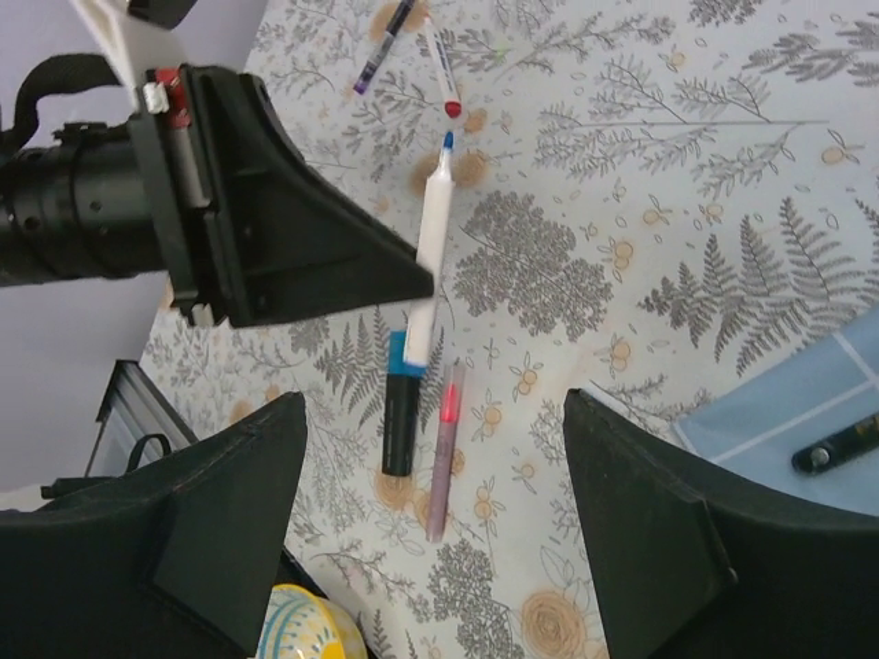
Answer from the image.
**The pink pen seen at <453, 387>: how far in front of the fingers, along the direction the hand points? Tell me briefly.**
That'd be 5.1 inches.

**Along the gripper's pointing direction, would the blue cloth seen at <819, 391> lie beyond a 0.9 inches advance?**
Yes.

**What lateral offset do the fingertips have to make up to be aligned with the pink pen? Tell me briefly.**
Approximately 0.4 inches to the right.

